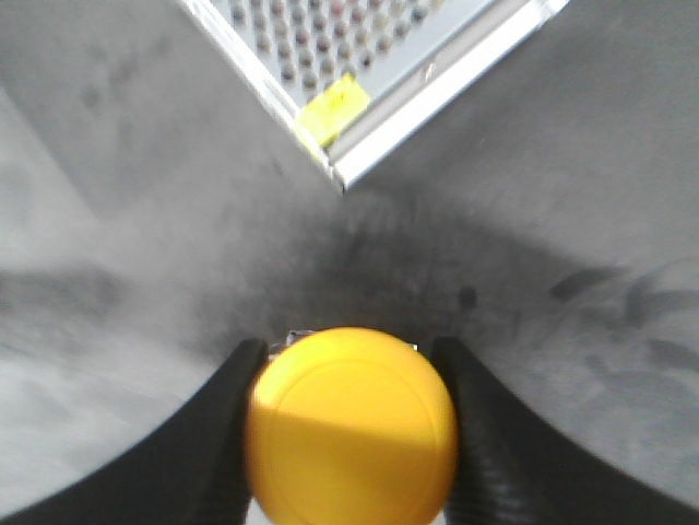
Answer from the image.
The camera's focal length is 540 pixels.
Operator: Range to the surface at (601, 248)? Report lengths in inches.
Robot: About 7.1 in
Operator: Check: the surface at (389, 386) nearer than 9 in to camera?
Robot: Yes
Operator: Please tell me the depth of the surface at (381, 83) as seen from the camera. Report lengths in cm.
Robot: About 15.2 cm
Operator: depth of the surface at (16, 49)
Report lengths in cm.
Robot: About 20.4 cm
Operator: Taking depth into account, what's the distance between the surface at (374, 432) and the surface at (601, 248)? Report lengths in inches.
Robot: About 4.7 in
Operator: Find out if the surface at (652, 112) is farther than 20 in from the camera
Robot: No
